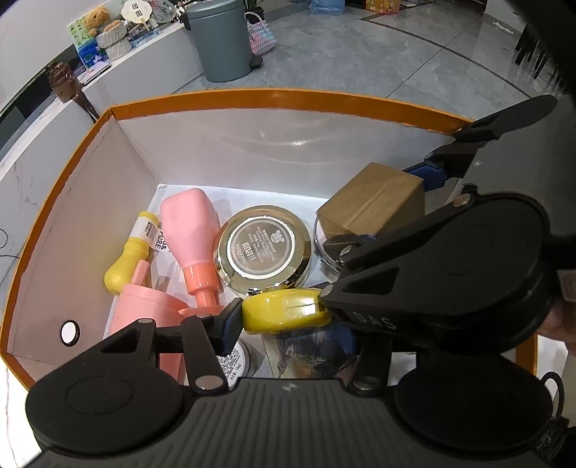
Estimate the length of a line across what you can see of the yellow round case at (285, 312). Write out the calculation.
Actual size ≈ 2.0 cm
Opposite edges: (282, 289), (288, 330)
Size in pixels = sqrt((288 - 282)^2 + (330 - 289)^2) = 41 px
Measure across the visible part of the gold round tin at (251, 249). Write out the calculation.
Actual size ≈ 7.0 cm
Opposite edges: (216, 254), (310, 241)
Size in pixels = sqrt((310 - 216)^2 + (254 - 241)^2) = 95 px
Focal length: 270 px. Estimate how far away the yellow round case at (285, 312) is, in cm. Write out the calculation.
Depth = focal length * actual size / size in pixels = 270 * 2.0 / 41 = 13.2 cm
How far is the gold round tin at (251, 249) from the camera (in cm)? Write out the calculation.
Depth = focal length * actual size / size in pixels = 270 * 7.0 / 95 = 19.9 cm
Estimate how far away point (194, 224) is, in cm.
19.3
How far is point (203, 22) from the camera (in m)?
0.773
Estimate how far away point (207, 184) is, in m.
0.255
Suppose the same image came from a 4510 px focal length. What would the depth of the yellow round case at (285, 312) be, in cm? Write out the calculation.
Depth = focal length * actual size / size in pixels = 4510 * 2.0 / 41 = 220.0 cm
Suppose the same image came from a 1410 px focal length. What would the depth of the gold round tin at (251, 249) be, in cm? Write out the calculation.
Depth = focal length * actual size / size in pixels = 1410 * 7.0 / 95 = 103.9 cm
